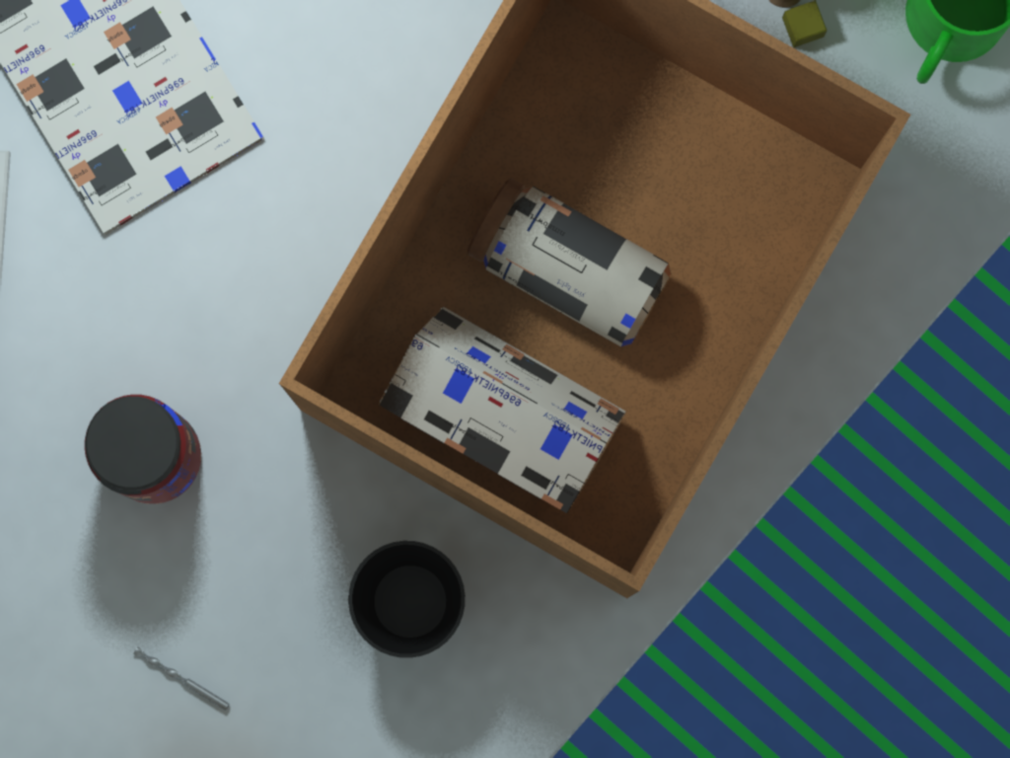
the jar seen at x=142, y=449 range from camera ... 2.19 m
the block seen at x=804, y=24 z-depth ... 2.33 m
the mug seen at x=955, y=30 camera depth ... 2.25 m
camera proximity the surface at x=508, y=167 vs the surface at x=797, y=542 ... The surface at x=508, y=167
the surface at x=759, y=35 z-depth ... 2.13 m
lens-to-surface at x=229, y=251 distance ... 2.34 m
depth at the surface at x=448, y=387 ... 2.22 m
